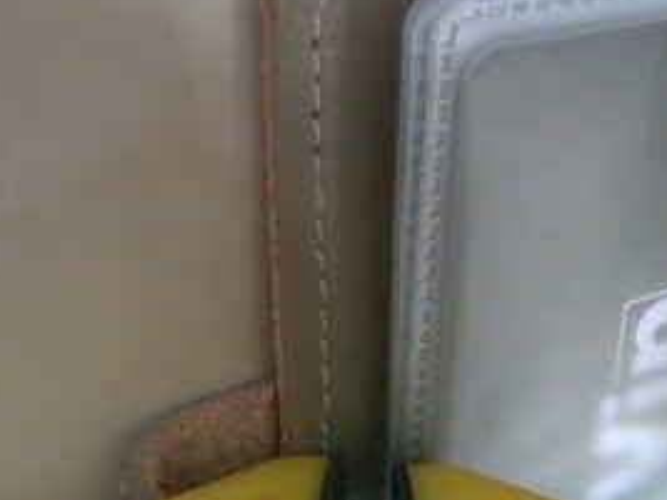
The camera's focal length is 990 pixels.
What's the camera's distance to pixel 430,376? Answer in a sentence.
The range from the camera to pixel 430,376 is 0.088 meters.

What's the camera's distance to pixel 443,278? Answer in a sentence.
The range from the camera to pixel 443,278 is 0.083 meters.

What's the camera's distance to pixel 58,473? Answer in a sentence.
The range from the camera to pixel 58,473 is 0.087 meters.

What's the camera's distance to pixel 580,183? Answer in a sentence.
The range from the camera to pixel 580,183 is 0.085 meters.

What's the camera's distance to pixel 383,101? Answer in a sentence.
The range from the camera to pixel 383,101 is 0.077 meters.

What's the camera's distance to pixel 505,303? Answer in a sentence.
The range from the camera to pixel 505,303 is 0.088 meters.

